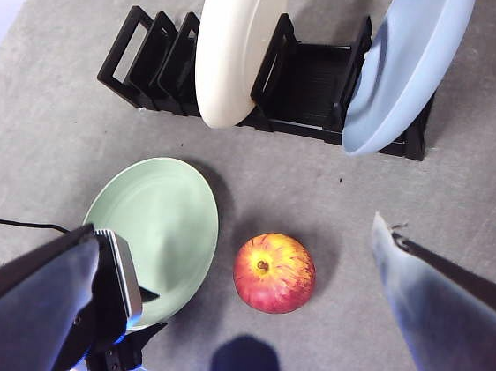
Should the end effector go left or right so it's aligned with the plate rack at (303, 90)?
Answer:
Right.
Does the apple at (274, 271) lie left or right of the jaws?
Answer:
Right.
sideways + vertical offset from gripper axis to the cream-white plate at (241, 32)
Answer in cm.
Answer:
Right 0.3 centimeters / up 5.0 centimeters.
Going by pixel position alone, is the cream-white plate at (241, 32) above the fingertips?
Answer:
Yes.
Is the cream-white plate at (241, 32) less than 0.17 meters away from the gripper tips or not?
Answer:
No.
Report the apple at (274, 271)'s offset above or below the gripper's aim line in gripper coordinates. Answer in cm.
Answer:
Down 14.6 centimeters.
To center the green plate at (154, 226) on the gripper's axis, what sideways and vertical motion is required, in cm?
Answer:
Left 10.4 centimeters / down 18.5 centimeters.
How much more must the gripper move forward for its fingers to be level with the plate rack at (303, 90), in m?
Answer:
0.355 meters.
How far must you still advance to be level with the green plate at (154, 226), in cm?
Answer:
31.5 centimeters.
